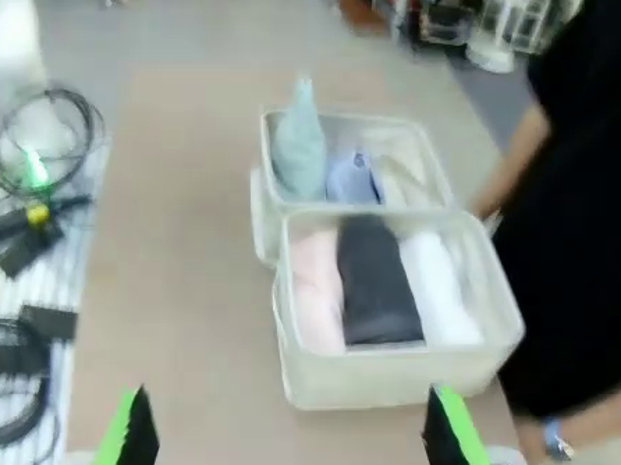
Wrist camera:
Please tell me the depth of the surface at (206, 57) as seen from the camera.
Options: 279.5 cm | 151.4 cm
279.5 cm
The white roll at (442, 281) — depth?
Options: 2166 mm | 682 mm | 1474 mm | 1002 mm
682 mm
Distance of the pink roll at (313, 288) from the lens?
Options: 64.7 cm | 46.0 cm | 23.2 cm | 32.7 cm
64.7 cm
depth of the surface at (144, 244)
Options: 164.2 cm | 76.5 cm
76.5 cm
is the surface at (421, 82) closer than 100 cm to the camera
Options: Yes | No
No
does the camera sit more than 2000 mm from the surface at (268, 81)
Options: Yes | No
No
